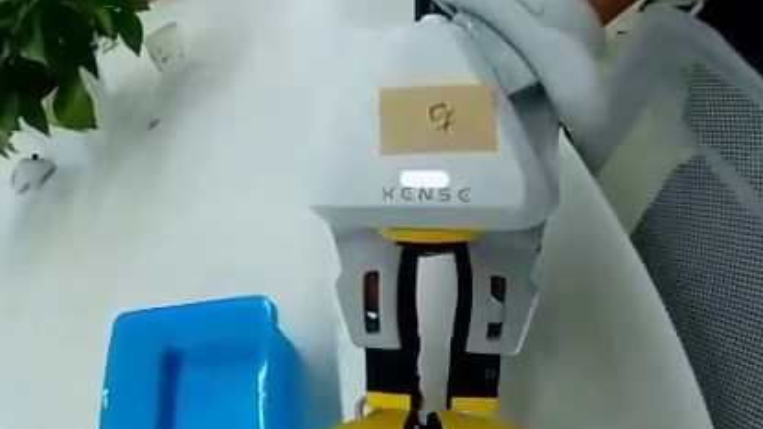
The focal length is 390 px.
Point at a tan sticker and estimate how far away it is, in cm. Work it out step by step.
Location: (421, 118)
Endpoints: (381, 121), (495, 117)
Apparent size = √((495 − 381)² + (121 − 117)²) = 114 px
Physical size ≈ 2.5 cm
Distance from the camera = focal length × physical size ÷ apparent size = 390 × 2.5 ÷ 114 = 8.6 cm
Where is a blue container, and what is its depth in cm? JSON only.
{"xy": [214, 418], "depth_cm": 20.2}
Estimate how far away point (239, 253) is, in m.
0.285
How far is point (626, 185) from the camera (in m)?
0.329
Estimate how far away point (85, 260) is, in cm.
29.2
